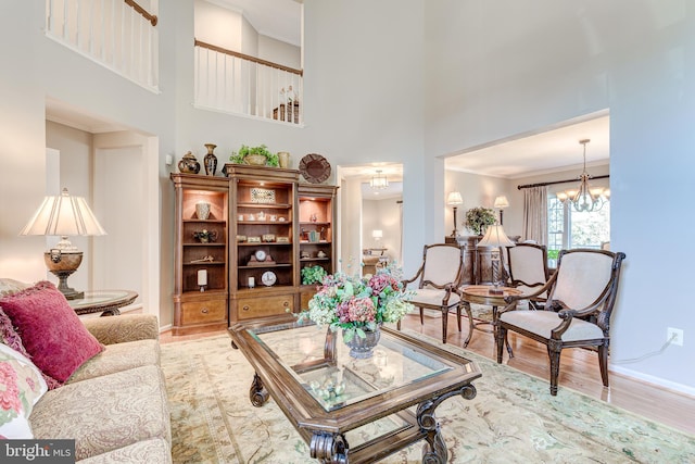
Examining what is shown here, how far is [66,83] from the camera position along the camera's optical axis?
2770 millimetres

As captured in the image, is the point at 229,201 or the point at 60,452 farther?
the point at 229,201

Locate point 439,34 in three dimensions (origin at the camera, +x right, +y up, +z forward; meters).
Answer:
(1.32, 2.84, 4.54)

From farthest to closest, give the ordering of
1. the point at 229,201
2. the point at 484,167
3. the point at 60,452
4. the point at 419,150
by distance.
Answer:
the point at 484,167 → the point at 419,150 → the point at 229,201 → the point at 60,452

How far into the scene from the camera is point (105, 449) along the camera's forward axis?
1.13 m

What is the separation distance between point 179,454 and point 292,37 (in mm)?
6966

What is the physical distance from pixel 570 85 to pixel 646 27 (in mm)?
609

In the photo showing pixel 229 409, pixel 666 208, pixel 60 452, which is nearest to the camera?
pixel 60 452

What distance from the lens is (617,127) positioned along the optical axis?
275 cm

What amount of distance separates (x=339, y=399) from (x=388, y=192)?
30.5ft

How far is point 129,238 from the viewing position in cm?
469

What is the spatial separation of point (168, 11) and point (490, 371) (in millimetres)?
5342

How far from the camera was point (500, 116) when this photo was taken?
12.3 ft

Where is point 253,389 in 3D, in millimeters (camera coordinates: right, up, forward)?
(-643, -1078, 2164)

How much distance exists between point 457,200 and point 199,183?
16.0 ft

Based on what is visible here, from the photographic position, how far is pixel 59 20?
3.76 meters

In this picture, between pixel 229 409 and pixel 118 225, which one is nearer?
pixel 229 409

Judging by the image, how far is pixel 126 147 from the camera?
456 centimetres

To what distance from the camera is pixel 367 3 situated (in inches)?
193

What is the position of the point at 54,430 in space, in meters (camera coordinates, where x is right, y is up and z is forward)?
(-1.08, -0.73, 1.16)

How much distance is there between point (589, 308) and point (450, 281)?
152 centimetres

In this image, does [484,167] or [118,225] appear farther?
[484,167]

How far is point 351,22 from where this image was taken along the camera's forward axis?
4945 millimetres
